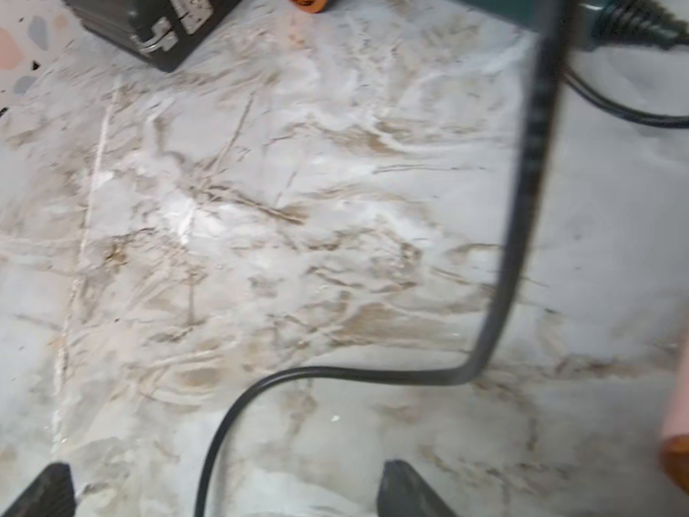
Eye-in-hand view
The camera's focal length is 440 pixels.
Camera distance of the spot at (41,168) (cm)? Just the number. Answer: 35.1
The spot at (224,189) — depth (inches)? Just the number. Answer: 10.9
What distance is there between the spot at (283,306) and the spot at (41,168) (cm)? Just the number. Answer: 29.5
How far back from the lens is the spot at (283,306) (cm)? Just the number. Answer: 22.7
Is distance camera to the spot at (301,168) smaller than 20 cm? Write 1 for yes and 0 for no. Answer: 0
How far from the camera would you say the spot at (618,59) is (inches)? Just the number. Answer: 9.8
